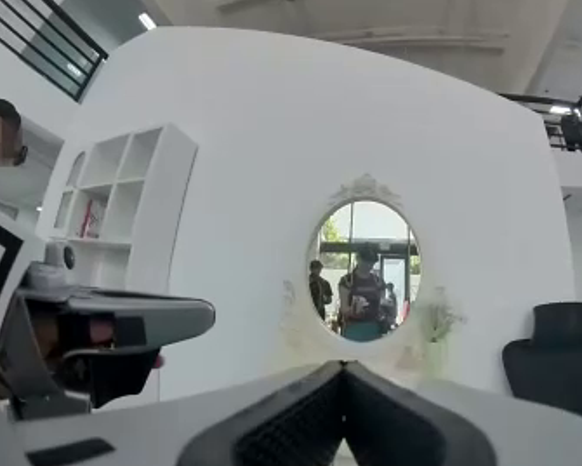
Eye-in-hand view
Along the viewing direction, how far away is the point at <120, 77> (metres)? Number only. 2.182
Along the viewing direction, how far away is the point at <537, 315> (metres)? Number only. 0.629
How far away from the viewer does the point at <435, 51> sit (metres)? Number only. 4.210
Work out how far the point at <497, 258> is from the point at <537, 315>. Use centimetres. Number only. 26.4
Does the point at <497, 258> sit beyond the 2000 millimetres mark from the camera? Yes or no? No
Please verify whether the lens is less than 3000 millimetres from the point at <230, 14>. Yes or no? No
